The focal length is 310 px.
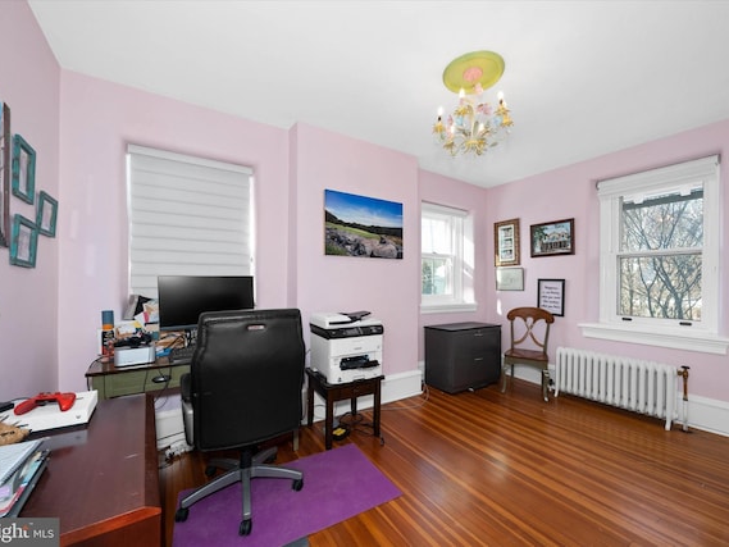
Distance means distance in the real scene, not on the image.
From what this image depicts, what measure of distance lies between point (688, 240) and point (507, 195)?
6.50 ft

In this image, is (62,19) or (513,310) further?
(513,310)

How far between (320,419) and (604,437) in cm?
244

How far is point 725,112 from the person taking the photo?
93.5 inches

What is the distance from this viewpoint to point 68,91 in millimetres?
2224

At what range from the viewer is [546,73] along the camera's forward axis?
2.03 metres

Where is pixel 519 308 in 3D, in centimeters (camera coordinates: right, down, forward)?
(202, 45, 385)

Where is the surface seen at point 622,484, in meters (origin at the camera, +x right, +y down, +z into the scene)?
(1.67, 1.36, 1.88)

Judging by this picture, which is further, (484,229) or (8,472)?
(484,229)

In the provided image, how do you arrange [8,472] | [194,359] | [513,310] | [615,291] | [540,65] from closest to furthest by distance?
1. [8,472]
2. [194,359]
3. [540,65]
4. [615,291]
5. [513,310]

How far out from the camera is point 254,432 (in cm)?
167

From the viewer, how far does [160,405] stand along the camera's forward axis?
2439 mm

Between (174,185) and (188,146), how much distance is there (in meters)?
0.34

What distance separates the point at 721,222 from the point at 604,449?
2.26 meters

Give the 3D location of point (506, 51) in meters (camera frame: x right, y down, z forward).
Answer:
(0.89, -1.38, 1.85)

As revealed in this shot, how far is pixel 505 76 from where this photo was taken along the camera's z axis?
2.08 m

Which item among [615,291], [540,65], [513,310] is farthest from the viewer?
[513,310]

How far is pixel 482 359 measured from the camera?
365 cm

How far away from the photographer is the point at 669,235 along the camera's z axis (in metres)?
2.91

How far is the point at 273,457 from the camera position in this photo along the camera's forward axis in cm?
227

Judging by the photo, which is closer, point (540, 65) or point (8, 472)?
point (8, 472)

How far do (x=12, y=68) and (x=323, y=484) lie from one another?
109 inches

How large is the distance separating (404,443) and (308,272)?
66.0 inches
